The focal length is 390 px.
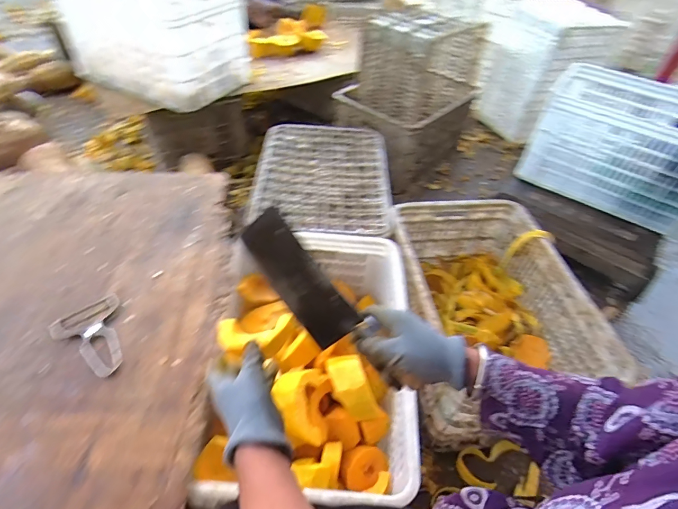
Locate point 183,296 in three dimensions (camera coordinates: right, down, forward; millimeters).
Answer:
(-283, 76, 708)

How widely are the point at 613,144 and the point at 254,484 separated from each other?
1.29 m

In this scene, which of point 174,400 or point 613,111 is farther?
point 613,111

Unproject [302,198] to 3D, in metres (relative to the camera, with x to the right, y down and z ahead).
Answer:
(-0.093, -0.143, 0.995)

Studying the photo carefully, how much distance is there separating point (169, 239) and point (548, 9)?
157.6cm

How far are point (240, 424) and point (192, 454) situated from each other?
0.22m

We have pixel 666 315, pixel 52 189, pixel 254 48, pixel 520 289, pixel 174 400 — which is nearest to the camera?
pixel 174 400

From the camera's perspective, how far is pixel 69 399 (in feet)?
1.85

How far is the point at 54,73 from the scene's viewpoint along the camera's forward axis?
1.68 meters

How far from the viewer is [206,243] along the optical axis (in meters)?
0.80

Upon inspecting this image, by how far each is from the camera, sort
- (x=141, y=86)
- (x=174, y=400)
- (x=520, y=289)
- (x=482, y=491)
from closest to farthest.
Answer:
(x=482, y=491)
(x=174, y=400)
(x=520, y=289)
(x=141, y=86)

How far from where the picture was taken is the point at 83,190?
2.918ft

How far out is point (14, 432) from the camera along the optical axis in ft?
1.74

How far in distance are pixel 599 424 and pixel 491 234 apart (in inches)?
30.78

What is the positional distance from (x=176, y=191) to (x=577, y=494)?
925 millimetres

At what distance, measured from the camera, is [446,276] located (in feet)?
3.51

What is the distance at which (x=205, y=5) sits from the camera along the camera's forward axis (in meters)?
1.40

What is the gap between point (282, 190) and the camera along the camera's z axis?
3.325 feet

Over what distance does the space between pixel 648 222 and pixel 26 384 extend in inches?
60.91

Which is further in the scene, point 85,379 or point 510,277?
point 510,277

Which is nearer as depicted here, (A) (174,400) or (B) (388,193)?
(A) (174,400)

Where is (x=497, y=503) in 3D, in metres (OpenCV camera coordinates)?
(0.189, 0.296, 0.461)

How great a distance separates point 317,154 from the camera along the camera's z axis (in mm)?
1146
